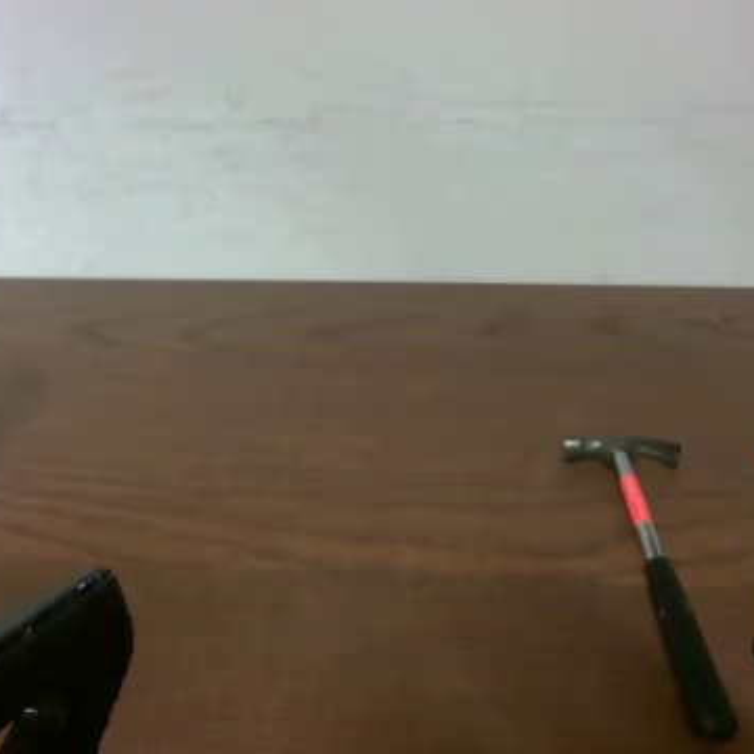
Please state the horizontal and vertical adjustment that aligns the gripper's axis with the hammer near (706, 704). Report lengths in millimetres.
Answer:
Shift 101 millimetres right and 146 millimetres down.
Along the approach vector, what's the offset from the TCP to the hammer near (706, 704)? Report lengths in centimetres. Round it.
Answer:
Roughly 11 centimetres.
